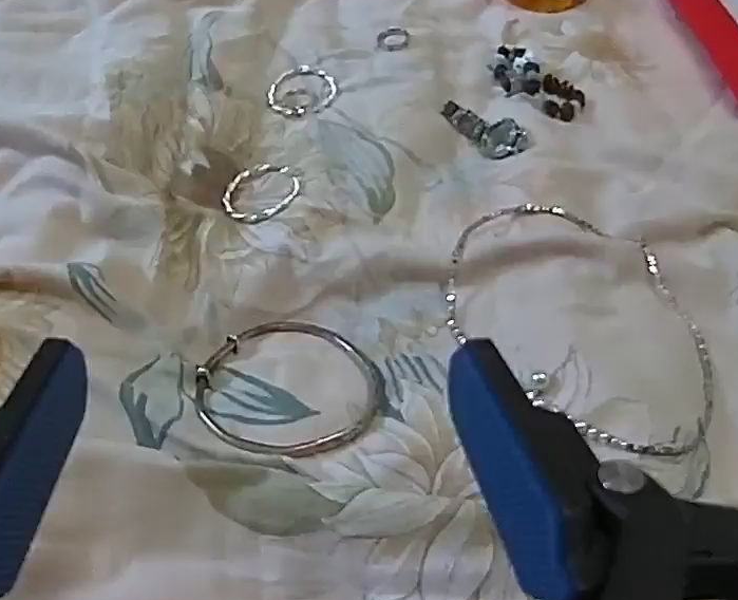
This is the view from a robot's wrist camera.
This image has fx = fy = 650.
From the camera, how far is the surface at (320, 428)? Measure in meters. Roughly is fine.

0.23

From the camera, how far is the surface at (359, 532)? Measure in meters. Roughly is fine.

0.20

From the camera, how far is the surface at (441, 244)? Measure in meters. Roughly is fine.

0.29

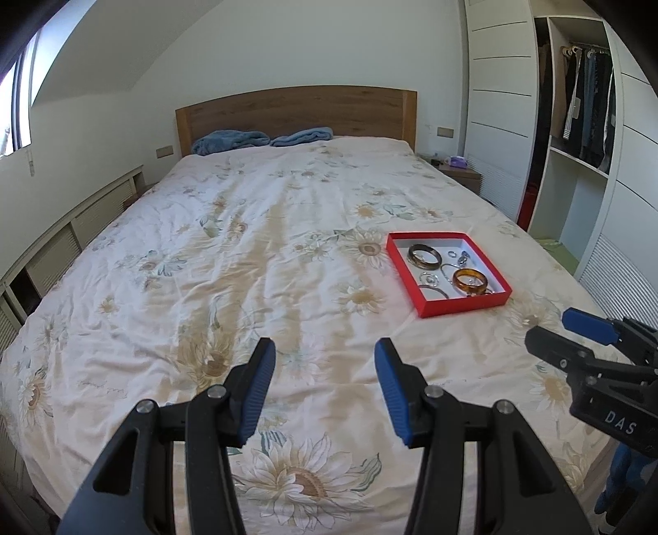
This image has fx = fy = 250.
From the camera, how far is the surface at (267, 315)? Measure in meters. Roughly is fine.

0.41

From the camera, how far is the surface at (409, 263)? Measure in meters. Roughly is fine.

0.50

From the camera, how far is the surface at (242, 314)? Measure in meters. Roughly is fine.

0.41

